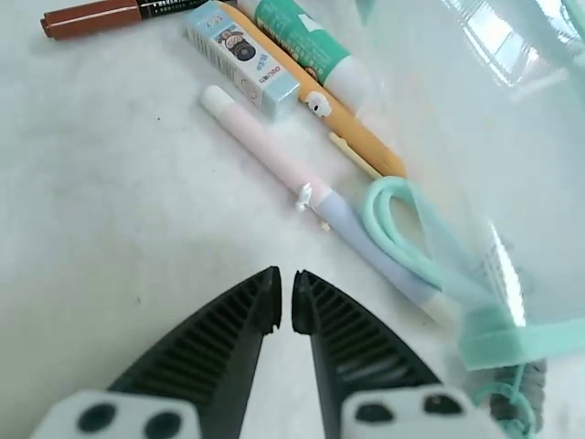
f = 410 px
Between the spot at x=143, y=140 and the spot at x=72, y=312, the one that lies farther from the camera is the spot at x=143, y=140.
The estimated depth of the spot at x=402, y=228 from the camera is 18.0cm.
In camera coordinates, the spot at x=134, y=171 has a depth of 17.3cm.
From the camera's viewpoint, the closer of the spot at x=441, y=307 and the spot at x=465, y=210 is the spot at x=441, y=307.
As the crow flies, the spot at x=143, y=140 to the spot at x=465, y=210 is 14.7cm.
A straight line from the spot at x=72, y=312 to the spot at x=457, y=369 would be 14.9cm long.
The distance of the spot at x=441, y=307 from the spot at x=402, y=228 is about 3.7cm.
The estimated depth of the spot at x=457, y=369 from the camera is 16.5cm.
